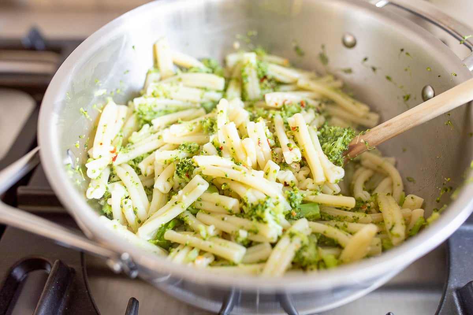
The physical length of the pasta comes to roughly 0.21 meters.
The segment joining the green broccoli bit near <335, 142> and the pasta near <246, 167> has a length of 0.06 meters.
